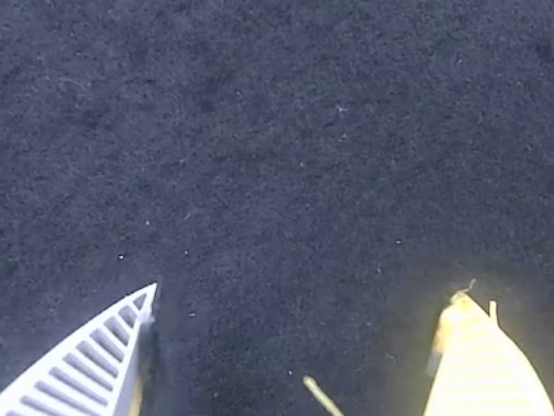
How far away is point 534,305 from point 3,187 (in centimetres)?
18.3

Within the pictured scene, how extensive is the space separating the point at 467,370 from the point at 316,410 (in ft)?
0.257

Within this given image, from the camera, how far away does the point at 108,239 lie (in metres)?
0.177

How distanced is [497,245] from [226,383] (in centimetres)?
11.1

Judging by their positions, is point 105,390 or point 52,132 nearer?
point 105,390

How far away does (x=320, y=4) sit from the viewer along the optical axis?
23.1 centimetres

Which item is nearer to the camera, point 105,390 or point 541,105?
point 105,390

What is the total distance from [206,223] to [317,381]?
6.1cm

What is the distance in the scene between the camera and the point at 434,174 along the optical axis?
0.218 m

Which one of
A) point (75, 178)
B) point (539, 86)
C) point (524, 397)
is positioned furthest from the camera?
point (539, 86)

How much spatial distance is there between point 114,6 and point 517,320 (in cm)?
18.0

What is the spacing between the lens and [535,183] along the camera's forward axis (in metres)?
0.229

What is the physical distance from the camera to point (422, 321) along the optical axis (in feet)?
0.645

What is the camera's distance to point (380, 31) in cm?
23.5

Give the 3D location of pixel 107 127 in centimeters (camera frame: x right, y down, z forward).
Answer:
(-5.7, -2.7, 18.9)

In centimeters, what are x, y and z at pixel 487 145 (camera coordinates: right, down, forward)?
(8.0, -2.4, 23.0)

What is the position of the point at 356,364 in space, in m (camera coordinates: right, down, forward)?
(0.025, 0.050, 0.185)

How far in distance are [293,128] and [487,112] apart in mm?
81

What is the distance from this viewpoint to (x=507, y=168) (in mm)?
228

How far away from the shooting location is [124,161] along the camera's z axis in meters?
0.187

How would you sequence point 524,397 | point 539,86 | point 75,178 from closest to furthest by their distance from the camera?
point 524,397, point 75,178, point 539,86

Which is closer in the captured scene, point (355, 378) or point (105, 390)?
point (105, 390)

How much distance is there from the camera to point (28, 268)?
0.167 meters
